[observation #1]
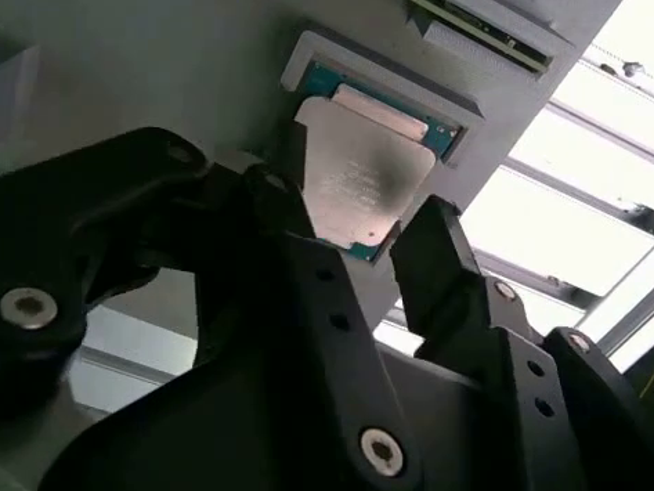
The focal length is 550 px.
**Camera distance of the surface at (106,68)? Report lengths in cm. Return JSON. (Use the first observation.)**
{"estimate_cm": 15.9}

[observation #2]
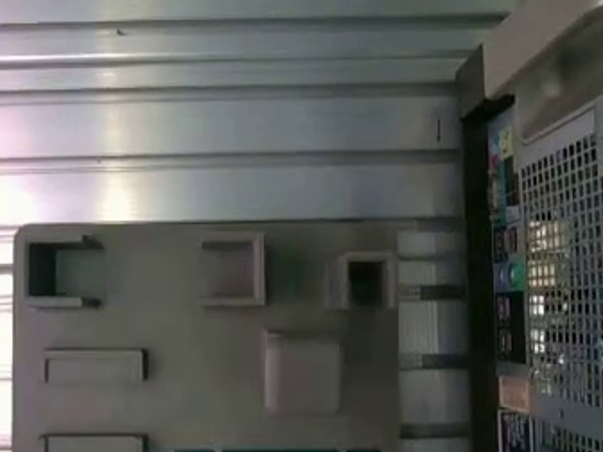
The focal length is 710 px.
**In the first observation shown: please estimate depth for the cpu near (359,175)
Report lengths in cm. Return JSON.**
{"estimate_cm": 16.1}

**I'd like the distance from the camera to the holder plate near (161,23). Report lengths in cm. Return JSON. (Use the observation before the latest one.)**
{"estimate_cm": 15.1}

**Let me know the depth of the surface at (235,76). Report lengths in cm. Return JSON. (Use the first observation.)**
{"estimate_cm": 15.9}

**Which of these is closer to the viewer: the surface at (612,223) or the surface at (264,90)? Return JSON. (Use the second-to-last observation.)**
{"estimate": "surface at (264,90)"}

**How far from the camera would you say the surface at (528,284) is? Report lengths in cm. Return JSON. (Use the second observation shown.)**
{"estimate_cm": 36.0}

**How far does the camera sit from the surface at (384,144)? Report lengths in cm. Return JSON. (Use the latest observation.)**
{"estimate_cm": 42.4}

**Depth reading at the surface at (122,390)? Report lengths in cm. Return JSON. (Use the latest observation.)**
{"estimate_cm": 38.4}

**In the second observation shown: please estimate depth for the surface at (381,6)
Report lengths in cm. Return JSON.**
{"estimate_cm": 43.4}

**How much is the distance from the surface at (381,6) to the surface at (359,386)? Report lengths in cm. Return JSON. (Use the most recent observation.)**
{"estimate_cm": 22.2}

